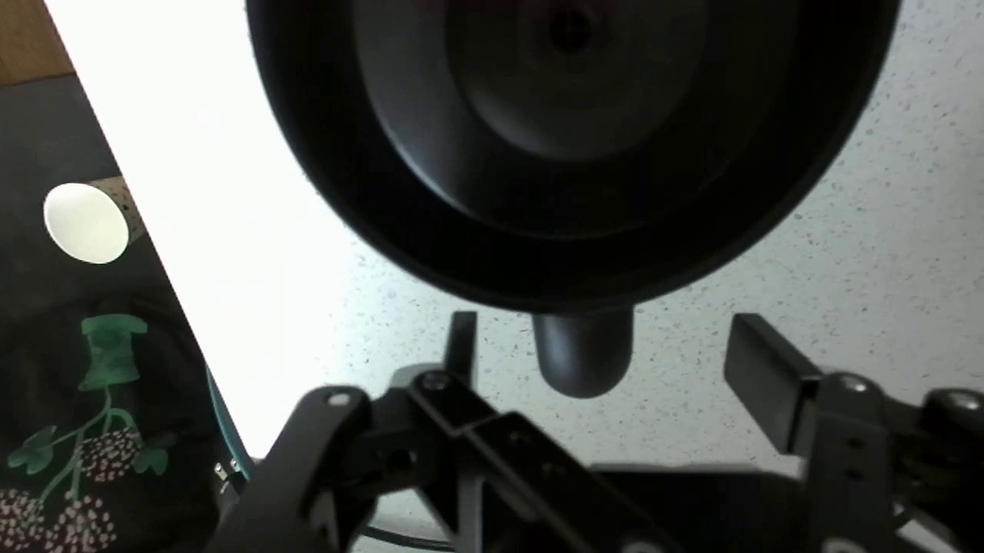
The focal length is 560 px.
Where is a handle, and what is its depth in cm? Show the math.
Position in the image: (582, 339)
Endpoints: (538, 358), (631, 349)
Size in the image = sqrt((631 - 538)^2 + (358 - 349)^2) = 93 px
Actual size: about 2.7 cm
Distance = focal length * actual size / size in the image = 560 * 2.7 / 93 = 16.3 cm
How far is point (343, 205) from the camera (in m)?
0.13
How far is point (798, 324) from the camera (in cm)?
34.4
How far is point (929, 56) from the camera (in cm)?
27.9
